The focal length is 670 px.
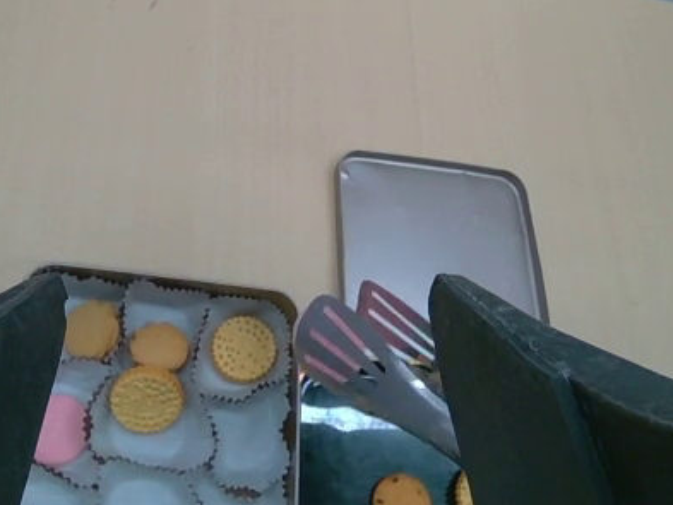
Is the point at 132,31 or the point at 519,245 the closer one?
the point at 132,31

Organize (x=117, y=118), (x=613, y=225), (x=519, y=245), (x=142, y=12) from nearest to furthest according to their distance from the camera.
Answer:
1. (x=117, y=118)
2. (x=142, y=12)
3. (x=519, y=245)
4. (x=613, y=225)

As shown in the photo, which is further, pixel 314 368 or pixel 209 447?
pixel 209 447

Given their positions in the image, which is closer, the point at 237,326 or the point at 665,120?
the point at 237,326

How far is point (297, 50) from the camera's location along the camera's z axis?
0.597 metres

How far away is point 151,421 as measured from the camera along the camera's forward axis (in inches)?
16.93

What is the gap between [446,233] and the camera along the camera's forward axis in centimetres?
58.5

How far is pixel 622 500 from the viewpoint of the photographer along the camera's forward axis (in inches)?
2.96

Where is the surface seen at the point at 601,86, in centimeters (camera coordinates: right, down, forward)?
(27.9, -17.6, 72.4)

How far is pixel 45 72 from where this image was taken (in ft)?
1.645

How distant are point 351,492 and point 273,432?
7.4 cm

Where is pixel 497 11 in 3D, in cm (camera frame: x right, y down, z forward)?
(16.8, -25.5, 70.8)

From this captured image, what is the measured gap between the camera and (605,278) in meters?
0.633

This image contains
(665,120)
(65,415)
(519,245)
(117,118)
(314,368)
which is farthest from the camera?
(665,120)

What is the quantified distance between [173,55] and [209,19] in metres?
0.053

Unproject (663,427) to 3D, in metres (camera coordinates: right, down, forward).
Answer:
(0.031, 0.017, 0.069)

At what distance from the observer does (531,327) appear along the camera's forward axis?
11.2cm

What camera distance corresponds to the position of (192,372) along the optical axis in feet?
1.482

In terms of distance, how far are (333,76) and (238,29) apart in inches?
3.70

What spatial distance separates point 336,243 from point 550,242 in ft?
0.683

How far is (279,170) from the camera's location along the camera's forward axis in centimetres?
54.9

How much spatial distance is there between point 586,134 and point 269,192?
13.63 inches
